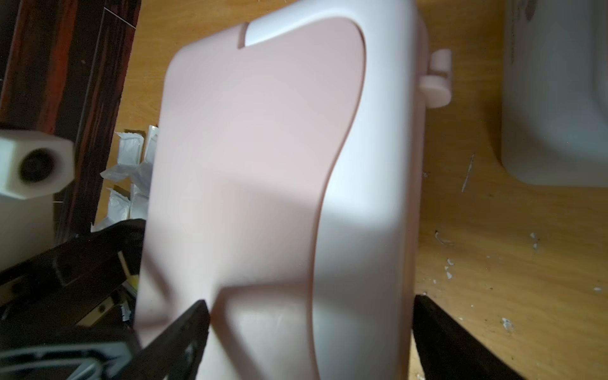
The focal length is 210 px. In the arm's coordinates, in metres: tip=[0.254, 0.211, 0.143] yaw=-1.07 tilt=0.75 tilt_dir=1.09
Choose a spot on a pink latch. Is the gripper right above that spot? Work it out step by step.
Pink latch: at (435, 83)
Spot straight below the gripper: (309, 309)
Gap right in the picture ≈ 0.055 m
Gap up in the picture ≈ 0.085 m
Picture right, in the arm's axes = (cos(yaw), sin(yaw)) = (cos(-1.07), sin(-1.07)) = (0.480, -0.877)
Picture up, in the arm's axes = (-sin(yaw), cos(yaw)) = (0.877, 0.480)
Move = gap right × picture right + gap up × picture up = 0.055 × (0.480, -0.877) + 0.085 × (0.877, 0.480) = (0.101, -0.007) m
Target = tip + move = (0.254, 0.211) + (0.101, -0.007) = (0.355, 0.204) m
Length of the move = √(0.101² + (-0.007)²) = 0.101 m
Lined up (within 0.02 m)? 0.101 ≥ 0.02, so no
